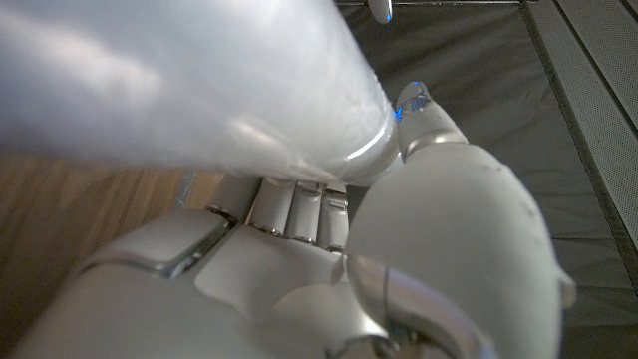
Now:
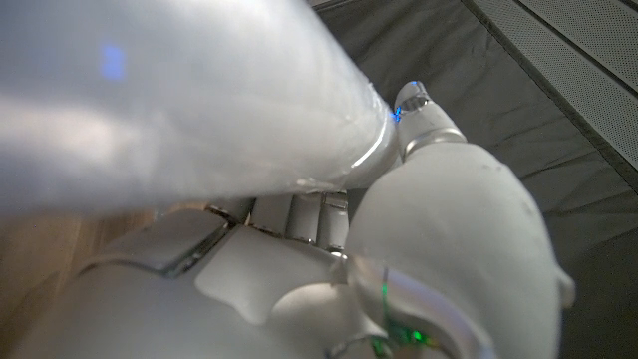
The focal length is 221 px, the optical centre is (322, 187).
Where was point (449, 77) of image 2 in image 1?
[493, 114]
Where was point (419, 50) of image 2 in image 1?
[473, 76]
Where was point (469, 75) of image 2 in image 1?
[514, 119]
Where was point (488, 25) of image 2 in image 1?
[553, 76]
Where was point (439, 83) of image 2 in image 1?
[479, 116]
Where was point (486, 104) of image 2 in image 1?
[521, 154]
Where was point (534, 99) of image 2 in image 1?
[570, 167]
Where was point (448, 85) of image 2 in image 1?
[489, 122]
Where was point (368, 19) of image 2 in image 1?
[433, 27]
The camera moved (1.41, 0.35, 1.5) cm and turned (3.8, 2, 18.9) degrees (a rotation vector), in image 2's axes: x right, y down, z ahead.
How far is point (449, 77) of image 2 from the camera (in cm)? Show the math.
In image 1: (493, 114)
Lens distortion: small, but non-square pixels can throw off triangulation
Depth by eye ≈ 64.2 cm
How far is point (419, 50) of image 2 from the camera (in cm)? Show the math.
In image 1: (473, 76)
Lens distortion: small, but non-square pixels can throw off triangulation
Depth by eye ≈ 69.4 cm
